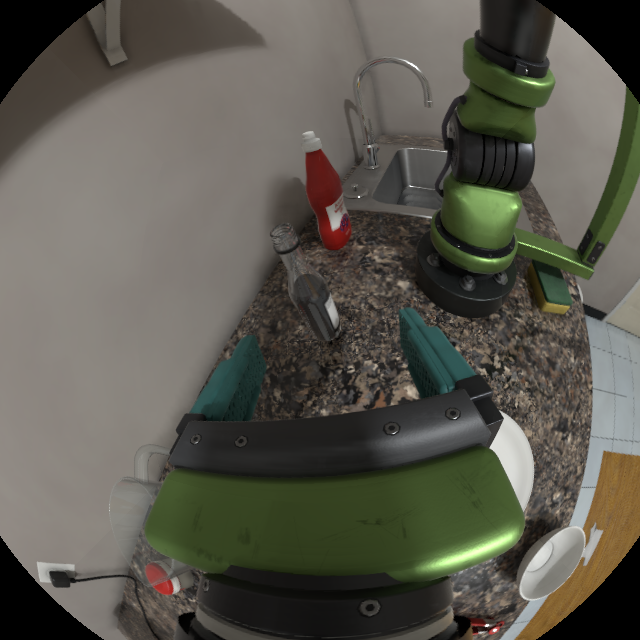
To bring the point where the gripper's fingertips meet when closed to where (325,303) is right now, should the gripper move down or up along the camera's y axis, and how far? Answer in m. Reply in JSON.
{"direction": "up", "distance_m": 0.033}

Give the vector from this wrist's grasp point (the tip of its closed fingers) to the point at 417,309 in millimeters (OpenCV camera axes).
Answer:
(139, -29, 173)

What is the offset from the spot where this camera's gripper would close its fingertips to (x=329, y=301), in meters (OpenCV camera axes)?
(0.006, -0.036, 0.124)

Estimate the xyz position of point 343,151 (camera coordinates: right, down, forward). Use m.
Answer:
(0.072, -0.513, 0.578)

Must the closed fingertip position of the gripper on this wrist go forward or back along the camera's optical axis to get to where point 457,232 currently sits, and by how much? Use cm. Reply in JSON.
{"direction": "forward", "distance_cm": 8.1}

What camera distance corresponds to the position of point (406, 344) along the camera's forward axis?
131mm

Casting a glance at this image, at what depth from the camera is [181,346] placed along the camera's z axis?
300mm

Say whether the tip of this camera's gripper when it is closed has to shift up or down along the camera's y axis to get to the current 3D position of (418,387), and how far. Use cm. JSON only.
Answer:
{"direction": "down", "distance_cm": 2.1}

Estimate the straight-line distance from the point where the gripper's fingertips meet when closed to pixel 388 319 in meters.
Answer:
0.201

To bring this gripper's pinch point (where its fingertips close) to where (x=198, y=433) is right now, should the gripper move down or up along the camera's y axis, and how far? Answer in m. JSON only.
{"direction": "down", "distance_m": 0.024}

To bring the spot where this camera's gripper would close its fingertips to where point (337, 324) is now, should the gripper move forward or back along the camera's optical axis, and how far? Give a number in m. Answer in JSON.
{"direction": "forward", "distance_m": 0.166}

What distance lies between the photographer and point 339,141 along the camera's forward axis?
1.777ft

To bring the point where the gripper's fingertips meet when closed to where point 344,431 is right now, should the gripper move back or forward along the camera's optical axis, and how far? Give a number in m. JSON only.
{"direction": "back", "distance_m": 0.095}

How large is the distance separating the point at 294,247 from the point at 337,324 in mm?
143

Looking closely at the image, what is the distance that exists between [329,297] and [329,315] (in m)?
0.026

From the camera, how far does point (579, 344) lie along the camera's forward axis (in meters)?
0.205

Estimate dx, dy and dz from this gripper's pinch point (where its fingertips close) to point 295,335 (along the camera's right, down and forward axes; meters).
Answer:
(-0.043, 0.010, 0.203)

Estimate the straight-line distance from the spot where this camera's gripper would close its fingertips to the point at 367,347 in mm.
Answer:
175

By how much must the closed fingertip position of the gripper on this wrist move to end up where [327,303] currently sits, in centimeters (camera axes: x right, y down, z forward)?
(0.3, -3.3, 12.1)
